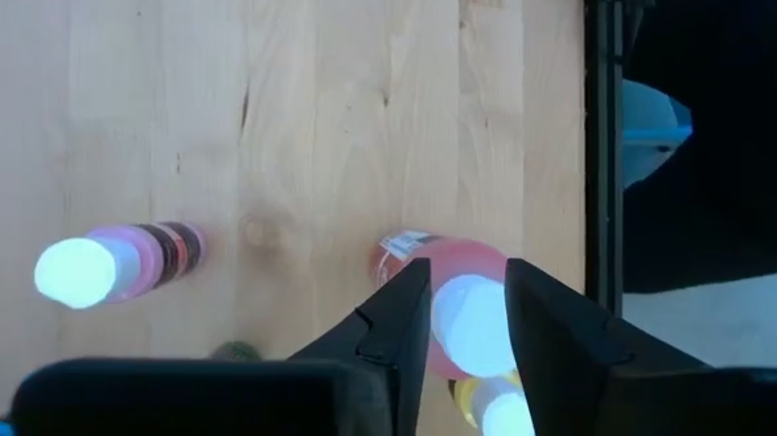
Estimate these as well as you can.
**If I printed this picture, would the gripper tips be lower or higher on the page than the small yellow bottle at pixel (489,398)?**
higher

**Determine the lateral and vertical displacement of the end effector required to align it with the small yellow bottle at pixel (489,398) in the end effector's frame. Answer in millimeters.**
18 millimeters to the right, then 95 millimeters down

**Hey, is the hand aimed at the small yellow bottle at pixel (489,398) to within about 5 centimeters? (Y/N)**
N

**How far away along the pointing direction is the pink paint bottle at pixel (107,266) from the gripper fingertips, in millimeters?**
~47 millimeters

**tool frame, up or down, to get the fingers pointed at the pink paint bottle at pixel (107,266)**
down

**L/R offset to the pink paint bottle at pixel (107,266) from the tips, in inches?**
5.2 inches to the left

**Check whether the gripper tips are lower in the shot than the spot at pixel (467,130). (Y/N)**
Y

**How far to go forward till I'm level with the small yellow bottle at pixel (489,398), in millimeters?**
~56 millimeters

